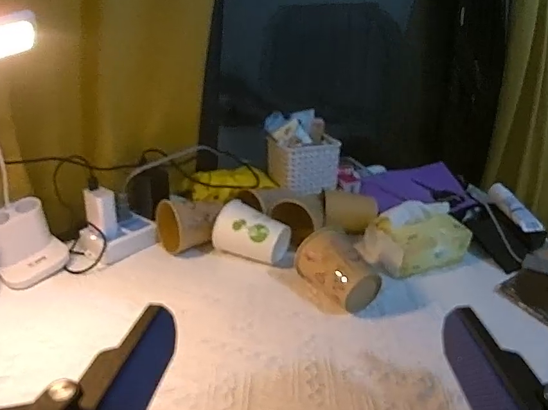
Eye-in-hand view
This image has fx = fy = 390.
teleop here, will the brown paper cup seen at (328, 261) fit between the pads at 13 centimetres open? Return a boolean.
true

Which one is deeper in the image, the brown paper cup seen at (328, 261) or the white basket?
My answer is the white basket.

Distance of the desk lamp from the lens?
It's roughly 41 centimetres from the lens.

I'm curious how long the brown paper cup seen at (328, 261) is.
Roughly 10 centimetres.

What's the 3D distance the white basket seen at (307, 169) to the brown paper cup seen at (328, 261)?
About 23 centimetres.

